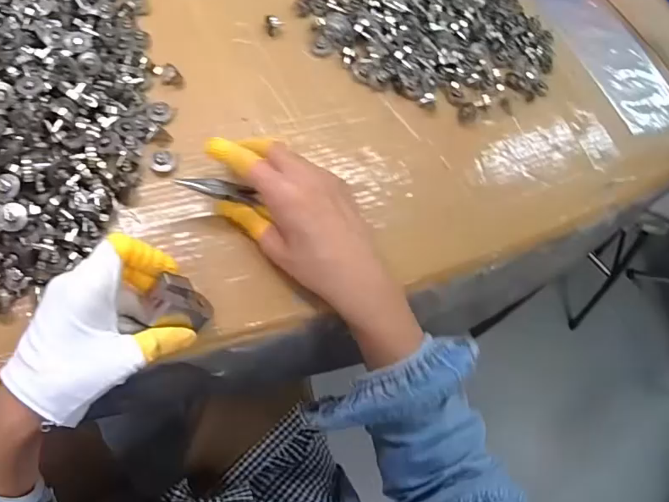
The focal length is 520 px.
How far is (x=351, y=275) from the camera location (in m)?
0.369

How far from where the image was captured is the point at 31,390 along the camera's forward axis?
264mm

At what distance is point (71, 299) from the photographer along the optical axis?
28.0 centimetres

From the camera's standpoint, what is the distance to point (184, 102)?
1.449 ft

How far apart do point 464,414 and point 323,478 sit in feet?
0.706

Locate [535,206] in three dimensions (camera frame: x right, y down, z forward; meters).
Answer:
(0.202, -0.035, 0.487)

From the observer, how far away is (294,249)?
36.4 centimetres

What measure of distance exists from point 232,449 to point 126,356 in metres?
0.402

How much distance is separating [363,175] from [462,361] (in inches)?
6.95

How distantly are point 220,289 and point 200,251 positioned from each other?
3.4 cm

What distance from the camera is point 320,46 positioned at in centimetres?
50.2

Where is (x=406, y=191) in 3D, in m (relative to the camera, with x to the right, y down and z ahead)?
(0.065, -0.050, 0.457)

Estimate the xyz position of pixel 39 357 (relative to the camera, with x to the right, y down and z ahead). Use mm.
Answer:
(-169, 69, 270)

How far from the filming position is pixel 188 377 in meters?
0.403

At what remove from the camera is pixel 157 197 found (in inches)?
15.50

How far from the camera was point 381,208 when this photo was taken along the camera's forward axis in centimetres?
43.9

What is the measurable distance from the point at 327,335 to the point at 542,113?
1.186ft
